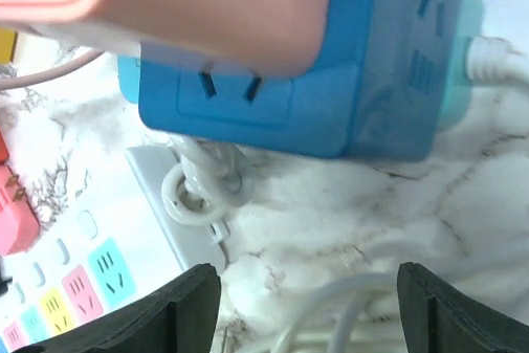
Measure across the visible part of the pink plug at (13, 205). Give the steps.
Real size ≈ 6.3 cm
Opposite edges: (13, 175), (13, 252)
Apparent size = 252 − 175 = 77 px
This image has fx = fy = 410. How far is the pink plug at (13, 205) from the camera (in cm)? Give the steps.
Depth = focal length × real size ÷ apparent size = 410 × 6.3 ÷ 77 = 33.5 cm
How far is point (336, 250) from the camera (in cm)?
19.3
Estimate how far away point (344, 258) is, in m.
0.192
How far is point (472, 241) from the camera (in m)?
0.161
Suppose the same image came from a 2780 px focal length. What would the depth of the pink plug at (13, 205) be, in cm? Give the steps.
Depth = focal length × real size ÷ apparent size = 2780 × 6.3 ÷ 77 = 227.5 cm
